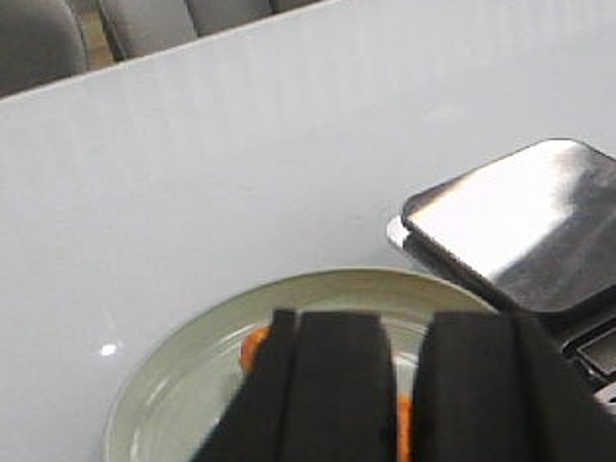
Question: From the camera's point of view, is the spot at pixel <230, 50> or the plate at pixel <166, 405> farther away? Reply in plain English.
Answer: Measured from the camera, the farther of the plate at pixel <166, 405> and the spot at pixel <230, 50> is the spot at pixel <230, 50>.

Question: I'd like the distance from the camera to the spot at pixel <208, 230>. A rough figure will do. Reply in plain English.
Answer: The distance between the camera and the spot at pixel <208, 230> comes out to 26 inches.

Question: Depth-wise, which is further back, the spot at pixel <557, 299> or the spot at pixel <269, 212>? Reply in plain English.
Answer: Between the spot at pixel <269, 212> and the spot at pixel <557, 299>, the one that lies farther from the camera is the spot at pixel <269, 212>.

